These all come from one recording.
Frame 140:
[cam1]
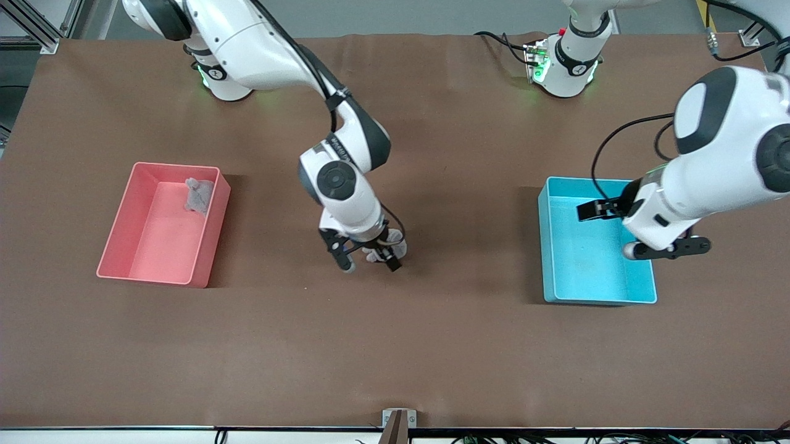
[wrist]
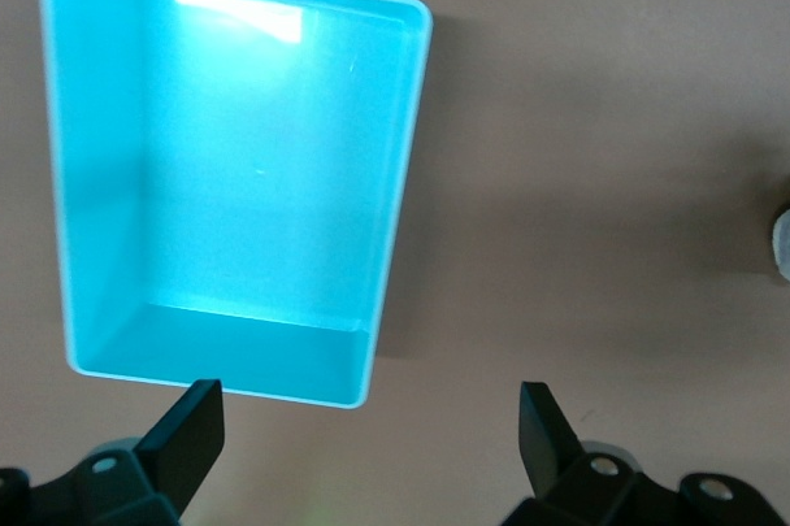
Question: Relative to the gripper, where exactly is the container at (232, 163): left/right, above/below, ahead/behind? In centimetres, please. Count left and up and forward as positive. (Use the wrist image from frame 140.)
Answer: [+14.4, +8.8, +29.5]

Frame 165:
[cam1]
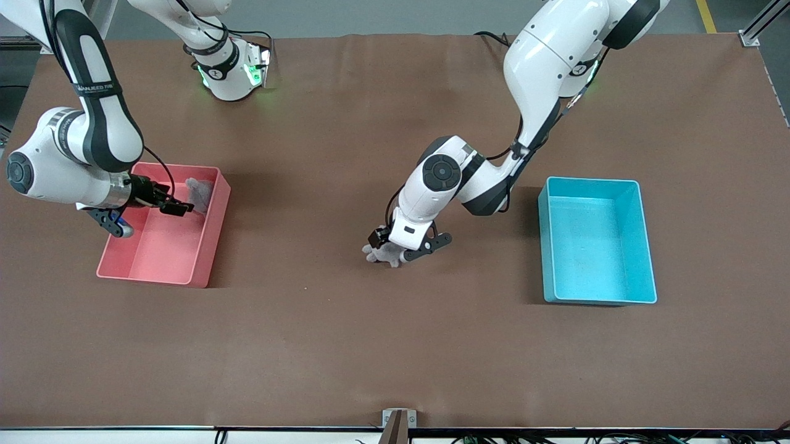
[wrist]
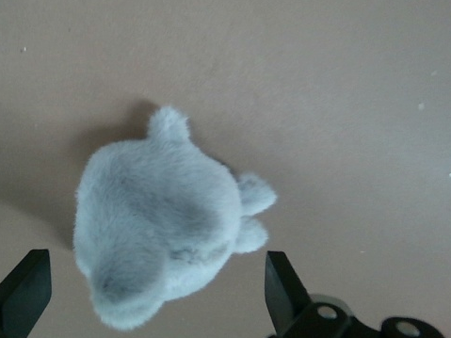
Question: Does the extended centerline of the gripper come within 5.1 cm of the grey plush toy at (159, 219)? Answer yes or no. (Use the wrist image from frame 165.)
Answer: yes

